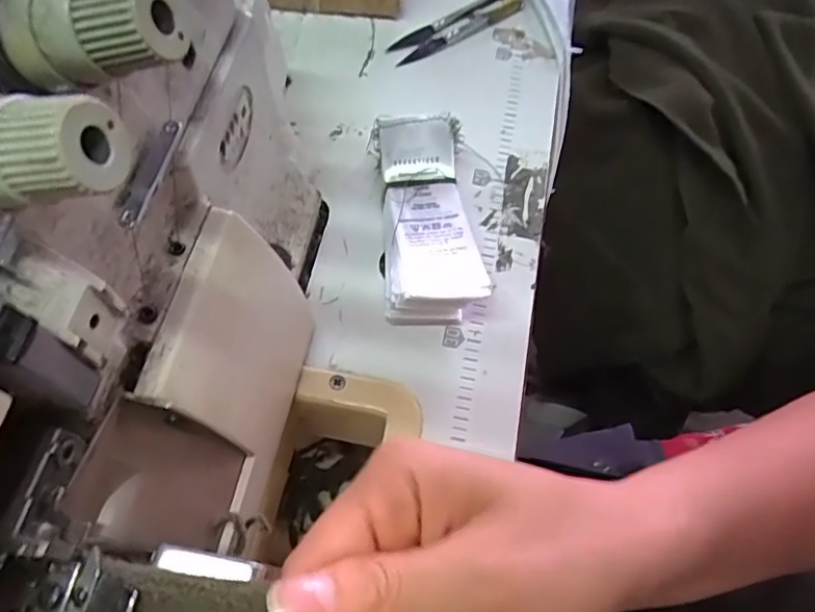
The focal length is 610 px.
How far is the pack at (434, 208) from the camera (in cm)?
30.8
